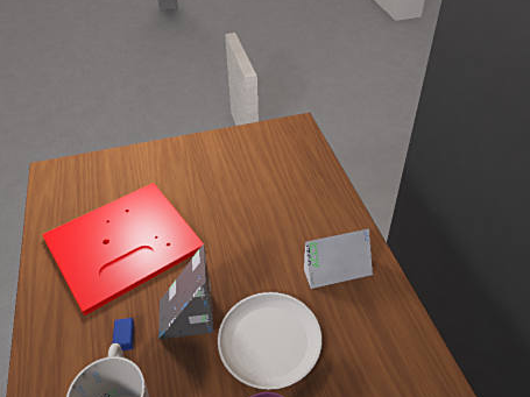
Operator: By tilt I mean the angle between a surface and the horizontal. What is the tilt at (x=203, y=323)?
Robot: 90 degrees
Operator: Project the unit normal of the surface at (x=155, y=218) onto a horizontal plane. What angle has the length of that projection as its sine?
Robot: 0 degrees
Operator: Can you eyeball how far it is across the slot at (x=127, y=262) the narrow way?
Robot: 3.6 centimeters
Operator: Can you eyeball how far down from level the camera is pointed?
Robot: 46 degrees
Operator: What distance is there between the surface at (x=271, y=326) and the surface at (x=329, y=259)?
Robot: 13.0 centimeters
